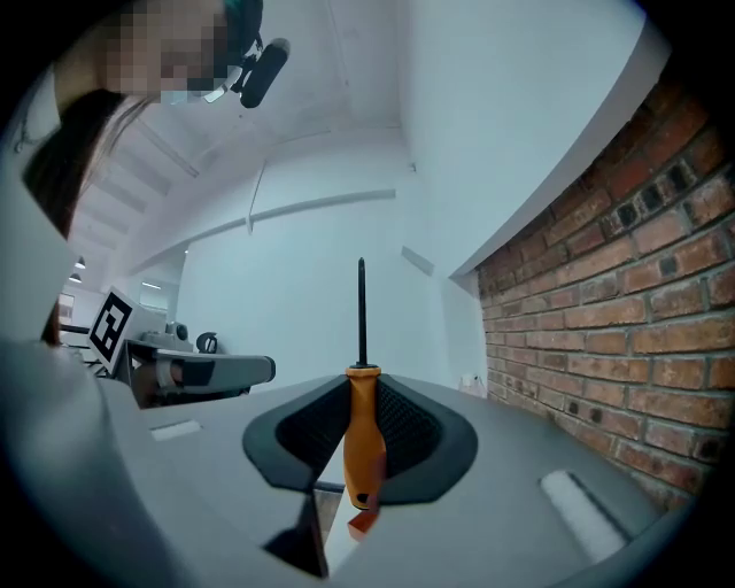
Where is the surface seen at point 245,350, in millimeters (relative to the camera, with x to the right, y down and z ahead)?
(-877, 434, 1071)

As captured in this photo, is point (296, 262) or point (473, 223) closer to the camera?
point (473, 223)

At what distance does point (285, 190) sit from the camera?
128.0cm

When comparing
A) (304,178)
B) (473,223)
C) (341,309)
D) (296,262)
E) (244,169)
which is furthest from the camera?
(244,169)

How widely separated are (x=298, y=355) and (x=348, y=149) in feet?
5.726

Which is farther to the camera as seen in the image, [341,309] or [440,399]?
[341,309]

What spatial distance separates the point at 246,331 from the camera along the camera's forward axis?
110.0 centimetres

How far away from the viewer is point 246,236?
128.6 cm

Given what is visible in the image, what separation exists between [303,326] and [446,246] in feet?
3.138

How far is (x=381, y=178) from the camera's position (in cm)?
119.1

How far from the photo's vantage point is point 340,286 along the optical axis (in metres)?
1.078

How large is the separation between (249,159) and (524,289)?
105.13 inches

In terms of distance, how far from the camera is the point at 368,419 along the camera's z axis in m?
0.099

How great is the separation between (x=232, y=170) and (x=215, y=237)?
3.031 ft

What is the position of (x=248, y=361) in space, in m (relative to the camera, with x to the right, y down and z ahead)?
(-0.102, 0.061, 0.128)

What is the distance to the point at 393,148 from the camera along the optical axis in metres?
1.269

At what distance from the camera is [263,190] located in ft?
4.342

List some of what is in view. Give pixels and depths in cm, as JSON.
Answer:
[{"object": "screwdriver", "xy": [364, 442], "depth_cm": 9.6}]
